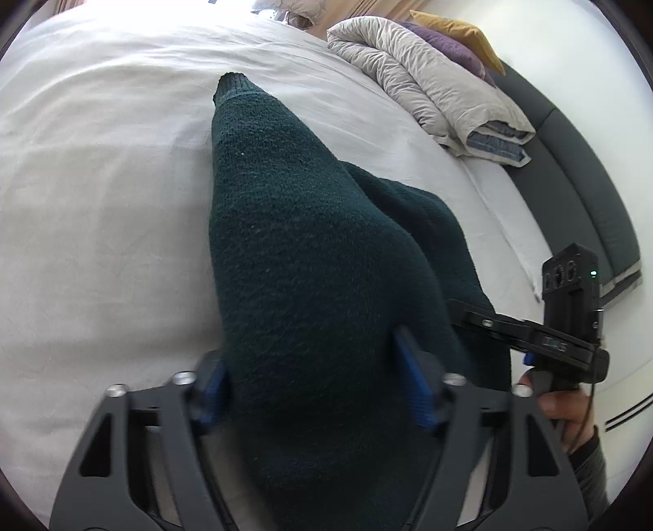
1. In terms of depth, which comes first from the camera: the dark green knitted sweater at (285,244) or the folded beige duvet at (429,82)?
the dark green knitted sweater
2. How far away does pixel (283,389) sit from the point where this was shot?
about 2.9 inches
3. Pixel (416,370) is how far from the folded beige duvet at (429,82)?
about 38.9 inches
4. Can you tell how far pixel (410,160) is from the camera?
about 14.5 inches
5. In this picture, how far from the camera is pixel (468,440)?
about 1.7 inches
